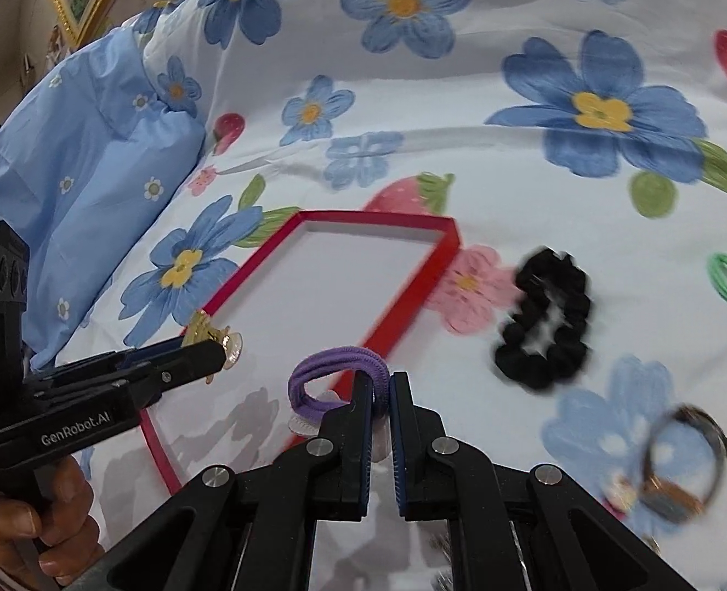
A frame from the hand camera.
> Let me know the depth of the spot at pixel column 153, row 165. Give it in inches.
22.9 in
> When you look at this photo, can you tell me which of the two, the spot at pixel column 262, row 15 or the spot at pixel column 487, row 257, is positioned farther away from the camera that took it?
the spot at pixel column 262, row 15
> What is the distance between the camera and the spot at pixel column 139, row 451, in inches?
9.1 in
> Roughly how far is the spot at pixel column 487, row 257 from the spot at pixel column 262, row 15 in the actual scene, in inches?
21.0 in
> Is the spot at pixel column 287, row 119 less than 50 in from the camera? (yes/no)
yes
> What's the depth to the spot at pixel column 291, row 334, in inches?
11.2 in
> What's the depth to the spot at pixel column 433, row 228, in inches?
10.6 in
